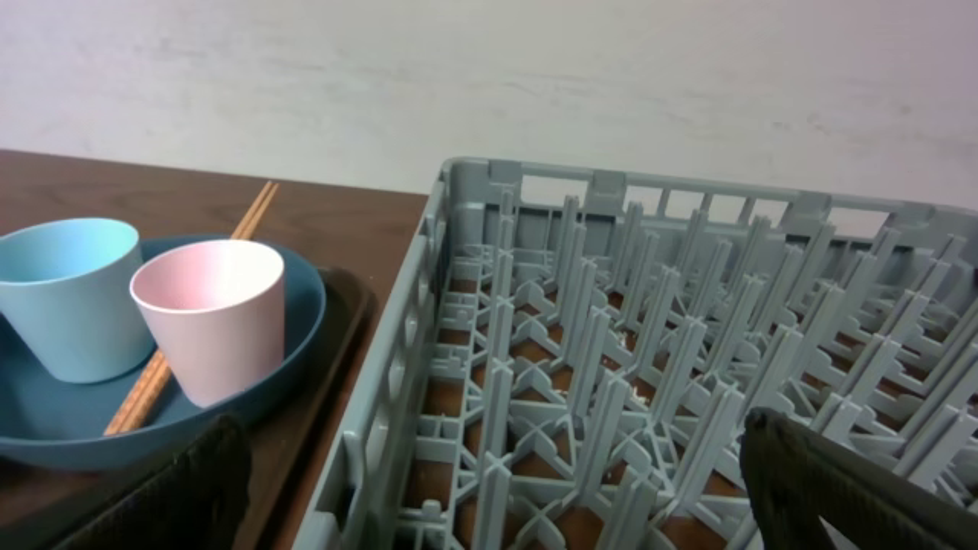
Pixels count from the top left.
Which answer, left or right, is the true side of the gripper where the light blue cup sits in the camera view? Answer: Left
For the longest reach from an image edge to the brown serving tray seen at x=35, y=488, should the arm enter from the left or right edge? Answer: Right
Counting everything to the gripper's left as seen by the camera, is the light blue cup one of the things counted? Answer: Yes
